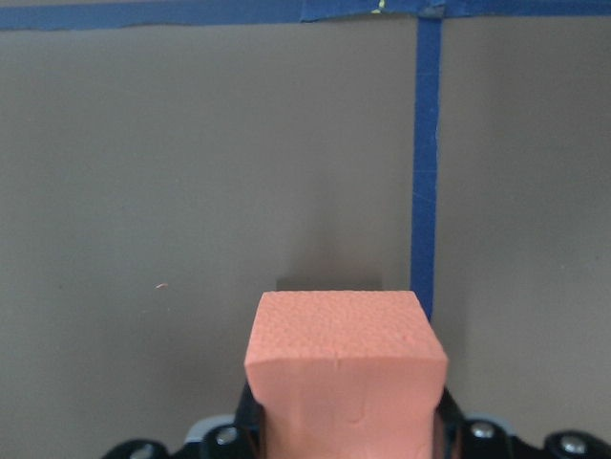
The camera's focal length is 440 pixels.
Tell me if the spot at (183, 389) is nearer to the camera than 13 inches.
Yes

Tell me if the spot at (162, 178) is nearer to the camera than 5 inches.
No

Tell me if the spot at (331, 403) is nearer to the camera than 10 inches.
Yes

Tell me if the spot at (514, 186) is nearer to the camera than 3 inches.
No

Tell me if the spot at (546, 98) is nearer to the camera than 10 inches.
Yes

Tell me if the spot at (60, 54) is nearer to the camera than 10 inches.
Yes

